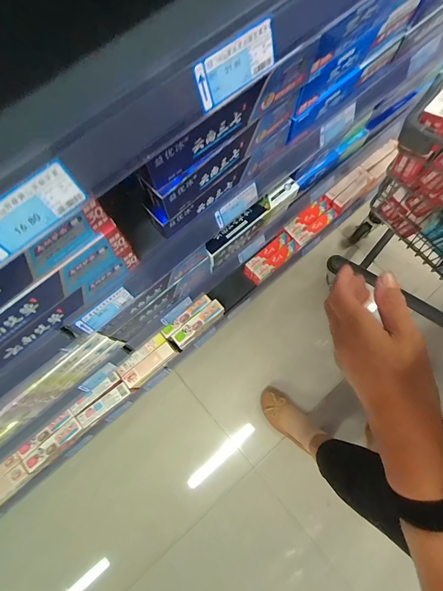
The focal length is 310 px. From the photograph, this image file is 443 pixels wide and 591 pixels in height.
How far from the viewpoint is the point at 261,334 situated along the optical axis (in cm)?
137.0

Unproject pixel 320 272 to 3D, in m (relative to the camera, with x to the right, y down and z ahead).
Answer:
(0.386, -0.088, 1.214)

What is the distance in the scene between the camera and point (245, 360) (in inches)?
49.59

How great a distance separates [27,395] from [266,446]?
78.5 centimetres

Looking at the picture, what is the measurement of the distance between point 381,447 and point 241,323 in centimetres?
111.2

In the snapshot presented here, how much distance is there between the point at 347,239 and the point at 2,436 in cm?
116.9

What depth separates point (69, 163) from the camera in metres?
0.24

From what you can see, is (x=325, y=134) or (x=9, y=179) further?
(x=325, y=134)

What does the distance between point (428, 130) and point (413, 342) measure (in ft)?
1.26

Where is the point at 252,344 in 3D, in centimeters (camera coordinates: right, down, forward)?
(13.3, 20.7, 132.8)

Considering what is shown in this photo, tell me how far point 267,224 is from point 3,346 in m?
0.53

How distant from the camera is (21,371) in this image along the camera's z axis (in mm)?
434

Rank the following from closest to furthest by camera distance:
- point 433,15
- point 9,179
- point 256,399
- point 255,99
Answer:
1. point 9,179
2. point 255,99
3. point 433,15
4. point 256,399

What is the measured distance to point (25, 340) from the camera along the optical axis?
0.39 metres

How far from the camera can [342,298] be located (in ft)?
0.96

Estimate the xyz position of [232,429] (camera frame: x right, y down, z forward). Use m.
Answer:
(0.038, 0.450, 1.051)

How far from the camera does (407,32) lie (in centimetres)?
46.4

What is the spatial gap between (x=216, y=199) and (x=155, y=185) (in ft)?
0.41

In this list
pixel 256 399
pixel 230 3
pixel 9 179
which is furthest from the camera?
pixel 256 399

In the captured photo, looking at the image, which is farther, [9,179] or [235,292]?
[235,292]

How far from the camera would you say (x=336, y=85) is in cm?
44.0

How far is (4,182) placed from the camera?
22.3 cm

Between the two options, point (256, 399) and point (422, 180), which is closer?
point (422, 180)
